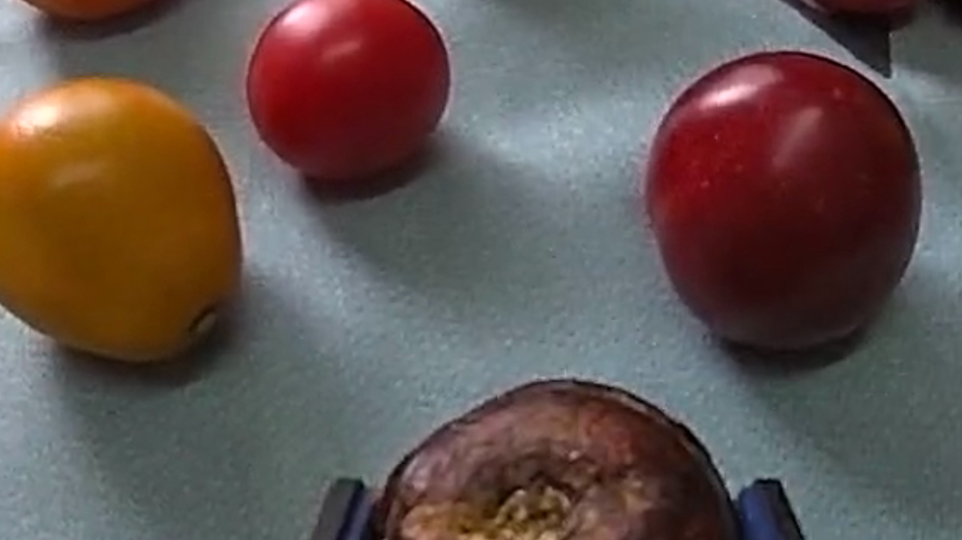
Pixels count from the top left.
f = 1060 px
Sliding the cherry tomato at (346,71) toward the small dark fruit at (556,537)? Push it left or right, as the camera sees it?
right
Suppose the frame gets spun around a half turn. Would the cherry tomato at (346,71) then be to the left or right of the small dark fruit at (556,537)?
right
